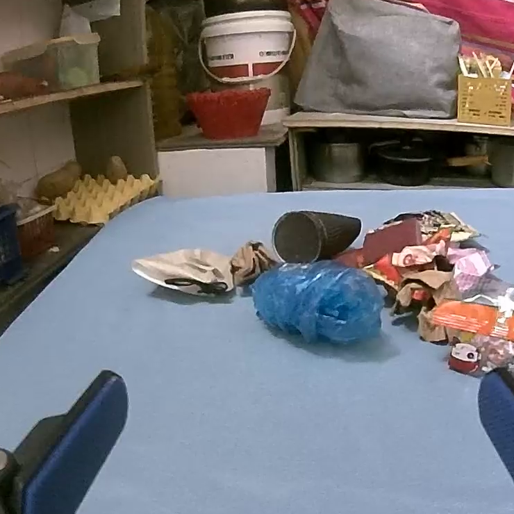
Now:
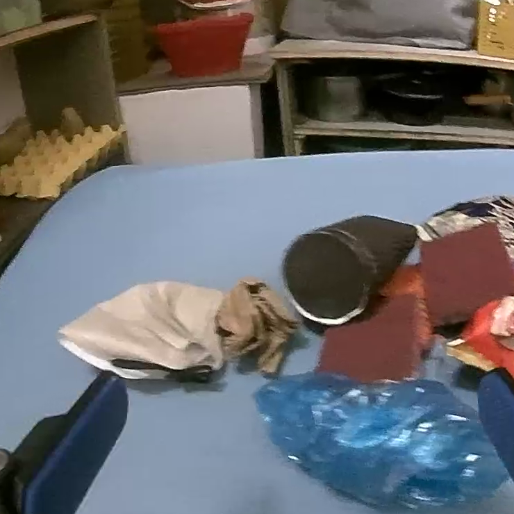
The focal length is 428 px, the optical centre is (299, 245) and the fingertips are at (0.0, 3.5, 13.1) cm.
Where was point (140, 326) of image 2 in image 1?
[184, 264]
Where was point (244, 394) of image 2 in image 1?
[244, 303]
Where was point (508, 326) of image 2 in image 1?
[404, 261]
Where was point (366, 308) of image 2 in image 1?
[321, 258]
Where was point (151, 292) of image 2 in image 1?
[190, 252]
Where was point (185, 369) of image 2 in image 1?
[210, 283]
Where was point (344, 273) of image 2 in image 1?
[308, 236]
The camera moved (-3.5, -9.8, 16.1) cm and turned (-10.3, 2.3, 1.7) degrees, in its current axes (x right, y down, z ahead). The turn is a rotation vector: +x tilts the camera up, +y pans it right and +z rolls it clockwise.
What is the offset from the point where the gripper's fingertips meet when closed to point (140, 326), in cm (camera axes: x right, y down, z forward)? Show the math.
In image 1: (184, 264)
Lens distortion: large, but it mostly cancels out here
Without the rotation = (184, 264) rotated by (10.3, -2.3, -1.7) degrees = (164, 190)
Disparity in y = 190 - 326 = -136 px
Pixels from centre = 190 - 245 = -55 px
Depth = (focal length * move down - pixels from centre * move ahead) / disparity = (428 * (-9.8) - (-55) * 16.1) / (-136) = (-4194.4 - (-885.5)) / (-136) = -3308.9 / (-136) = 24.3 cm
Right of the camera ≈ -9.6 cm
Down from the camera ≈ 4.9 cm
Offset = (right, down, depth) - fingertips = (-9.6, 4.9, 24.3) - (0.0, 3.5, 13.1) = (-9.6, 1.4, 11.2) cm
Between the fingers? no
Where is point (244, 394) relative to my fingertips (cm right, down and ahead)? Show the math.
In image 1: (244, 303)
Lens distortion: small
Without the rotation = (244, 303) rotated by (10.3, -2.3, -1.7) degrees = (228, 228)
Disparity in y = 228 - 394 = -166 px
Pixels from centre = 228 - 245 = -17 px
Depth = (focal length * move down - pixels from centre * move ahead) / disparity = (428 * (-9.8) - (-17) * 16.1) / (-166) = (-4194.4 - (-273.7)) / (-166) = -3920.7 / (-166) = 23.6 cm
Right of the camera ≈ -3.2 cm
Down from the camera ≈ 8.6 cm
Offset = (right, down, depth) - fingertips = (-3.2, 8.6, 23.6) - (0.0, 3.5, 13.1) = (-3.2, 5.1, 10.5) cm
Between the fingers? no
